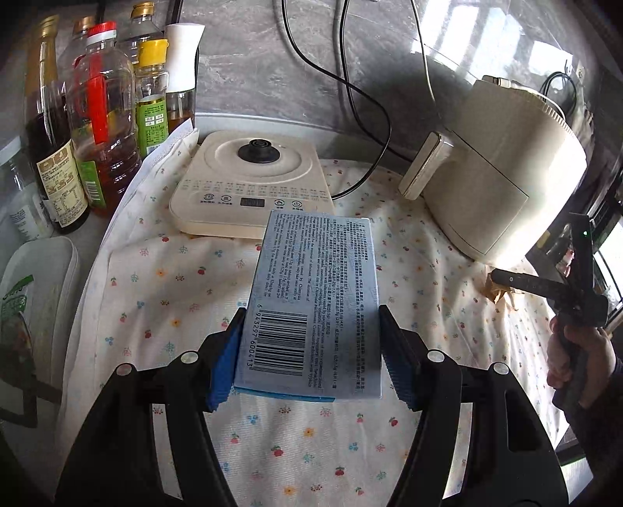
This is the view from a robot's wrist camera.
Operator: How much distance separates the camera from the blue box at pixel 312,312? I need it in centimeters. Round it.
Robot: 11 cm
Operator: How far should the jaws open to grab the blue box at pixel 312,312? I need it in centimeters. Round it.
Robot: 6 cm
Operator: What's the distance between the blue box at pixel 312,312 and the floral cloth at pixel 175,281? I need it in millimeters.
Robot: 130 mm
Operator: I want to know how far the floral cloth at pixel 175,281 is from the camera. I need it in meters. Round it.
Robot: 0.17 m
